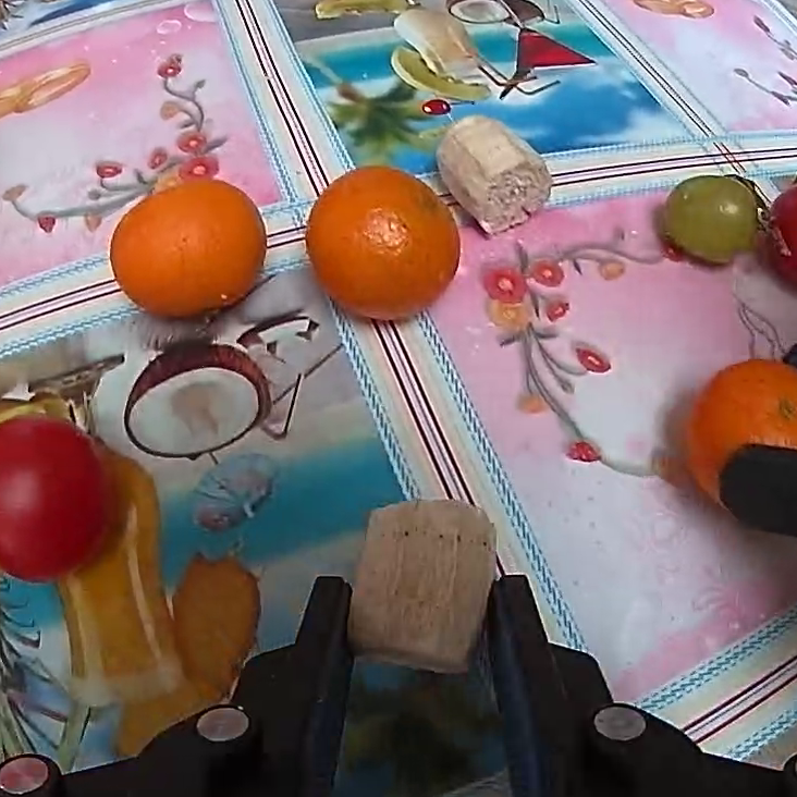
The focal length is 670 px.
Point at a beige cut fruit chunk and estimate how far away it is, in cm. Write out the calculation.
Location: (422, 600)
Endpoints: (411, 667), (438, 500)
Span in pixels = sqrt((438 - 411)**2 + (667 - 500)**2) = 169 px
Actual span ~ 2.9 cm
Depth = focal length * actual span / span in pixels = 670 * 2.9 / 169 = 11.5 cm
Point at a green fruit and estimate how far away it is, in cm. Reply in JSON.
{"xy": [712, 218], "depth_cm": 16.6}
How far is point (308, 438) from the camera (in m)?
0.144
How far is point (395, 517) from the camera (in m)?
0.114
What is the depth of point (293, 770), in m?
0.072
